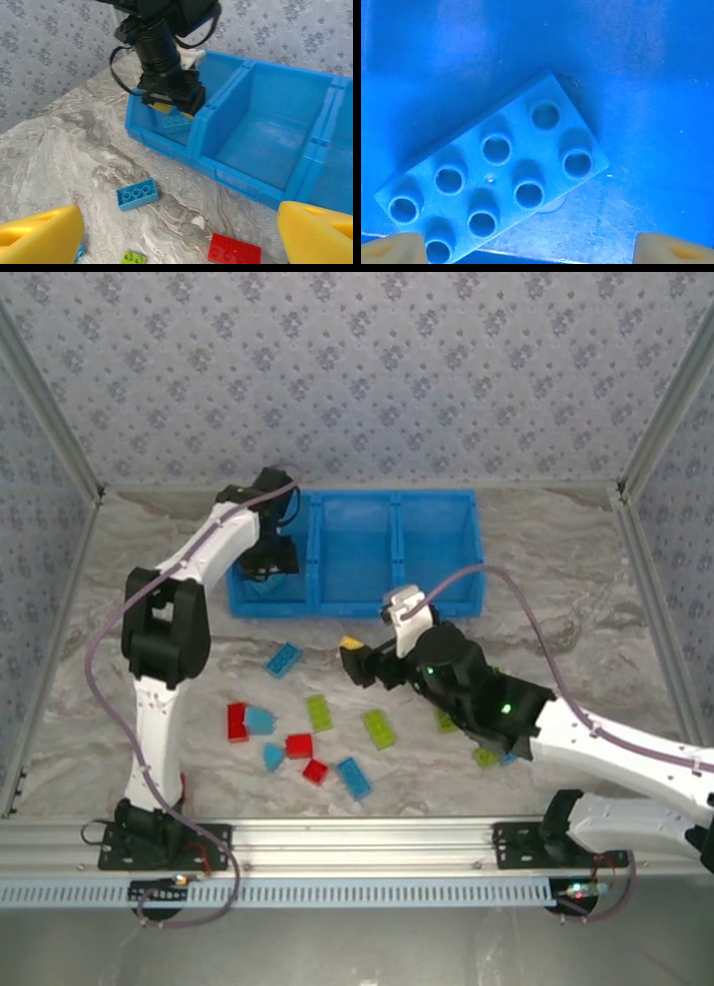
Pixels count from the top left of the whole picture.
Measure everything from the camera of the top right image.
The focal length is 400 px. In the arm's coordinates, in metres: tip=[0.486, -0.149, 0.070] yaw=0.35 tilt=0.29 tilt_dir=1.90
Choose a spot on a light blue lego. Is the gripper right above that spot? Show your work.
Light blue lego: at (492, 171)
Going straight down, the gripper lands at: (528, 214)
Gap right in the picture ≈ -0.010 m
Gap up in the picture ≈ 0.012 m
Picture right, in the arm's axes = (cos(yaw), sin(yaw)) = (cos(0.35), sin(0.35)) = (0.939, 0.343)
Picture up, in the arm's axes = (-sin(yaw), cos(yaw)) = (-0.343, 0.939)
Move = gap right * picture right + gap up * picture up = -0.010 * (0.939, 0.343) + 0.012 * (-0.343, 0.939) = (-0.014, 0.008) m
Target = tip + move = (0.486, -0.149) + (-0.014, 0.008) = (0.472, -0.141) m
Distance to move = sqrt((-0.014)^2 + 0.008^2) = 0.016 m
Lined up (within 0.02 m)? 0.016 < 0.02, so yes
